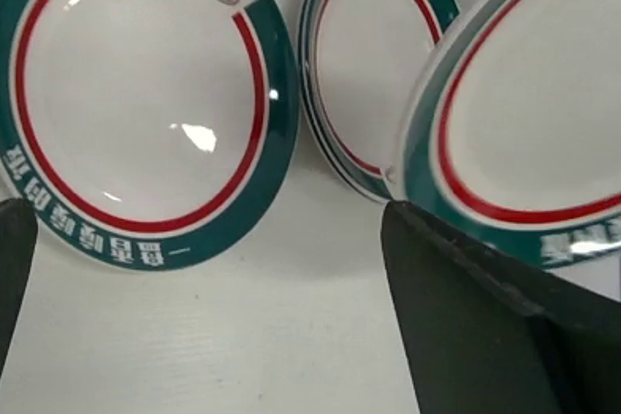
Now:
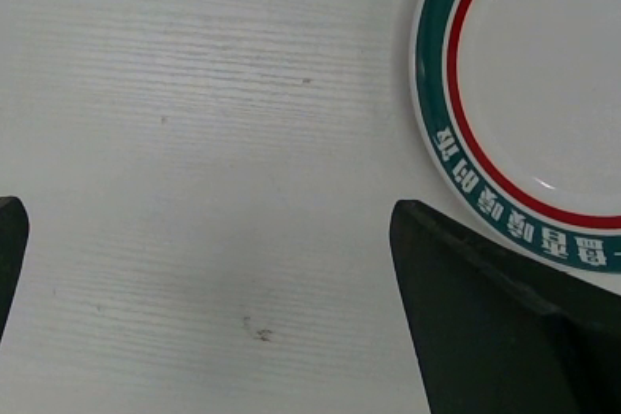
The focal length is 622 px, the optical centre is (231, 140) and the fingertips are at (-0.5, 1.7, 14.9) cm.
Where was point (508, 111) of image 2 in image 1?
[74, 129]
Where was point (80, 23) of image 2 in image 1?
out of view
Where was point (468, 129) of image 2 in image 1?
[38, 147]
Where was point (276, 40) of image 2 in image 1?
out of view
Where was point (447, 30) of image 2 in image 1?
[14, 48]
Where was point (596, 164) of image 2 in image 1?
[150, 175]
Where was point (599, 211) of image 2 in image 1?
[155, 217]
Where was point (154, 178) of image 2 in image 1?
out of view
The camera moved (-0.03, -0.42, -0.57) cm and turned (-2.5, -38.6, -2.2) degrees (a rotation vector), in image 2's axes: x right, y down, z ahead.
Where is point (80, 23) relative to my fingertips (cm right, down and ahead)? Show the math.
Same point in image 1: out of view, so can't triangulate
Depth by eye ≈ 31.1 cm
Right of the camera = (x - centre x) × depth / focal length = (80 - 231) × 31.1 / 622 = -7.6 cm
Down from the camera = (y - centre y) × depth / focal length = (23 - 140) × 31.1 / 622 = -5.9 cm
Offset = (right, down, depth) - fingertips = (-7.6, -5.9, 31.1) - (-0.5, 1.7, 14.9) = (-7.1, -7.6, 16.2) cm
Between the fingers? no
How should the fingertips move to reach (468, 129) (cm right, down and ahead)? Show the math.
Same point in image 1: (38, 147)
Lens distortion: small, but there's too little parallax to triangulate reliably
Depth by eye ≈ 30.3 cm
Right of the camera = (x - centre x) × depth / focal length = (468 - 231) × 30.3 / 622 = 11.5 cm
Down from the camera = (y - centre y) × depth / focal length = (129 - 140) × 30.3 / 622 = -0.5 cm
Offset = (right, down, depth) - fingertips = (11.5, -0.5, 30.3) - (-0.5, 1.7, 14.9) = (12.0, -2.2, 15.4) cm
Between the fingers? no
